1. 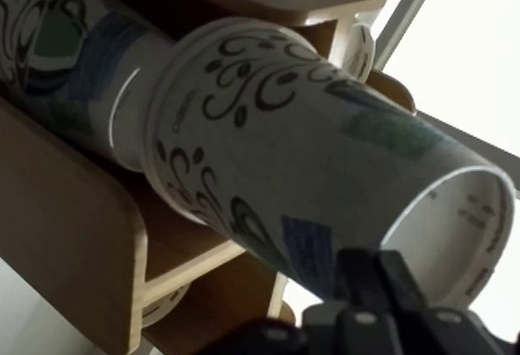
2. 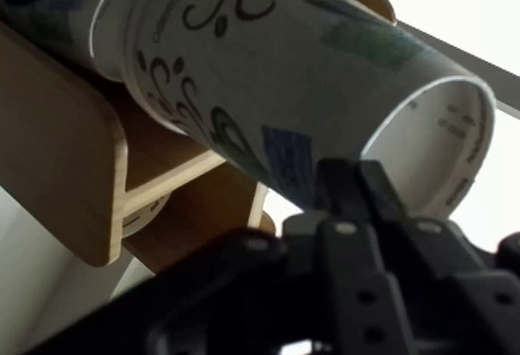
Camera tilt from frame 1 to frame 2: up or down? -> Down.
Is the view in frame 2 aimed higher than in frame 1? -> No.
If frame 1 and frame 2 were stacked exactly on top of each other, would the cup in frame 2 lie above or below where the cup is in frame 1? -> Above.
